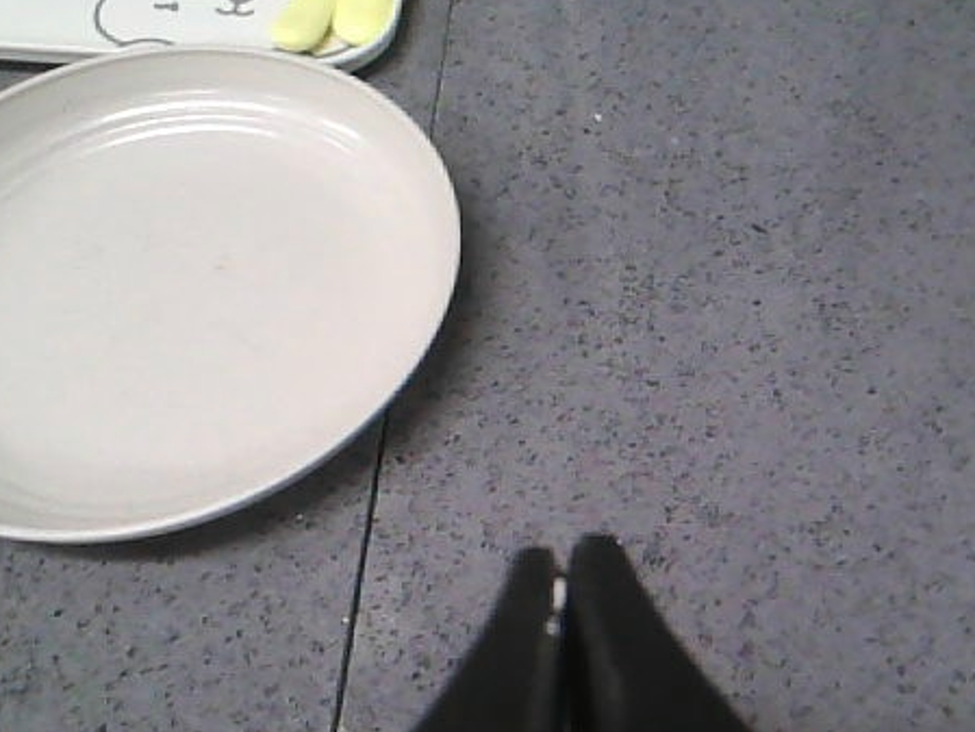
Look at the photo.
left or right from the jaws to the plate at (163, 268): Left
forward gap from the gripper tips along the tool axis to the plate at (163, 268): 25.2 cm
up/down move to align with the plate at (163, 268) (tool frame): Down: 3.6 cm
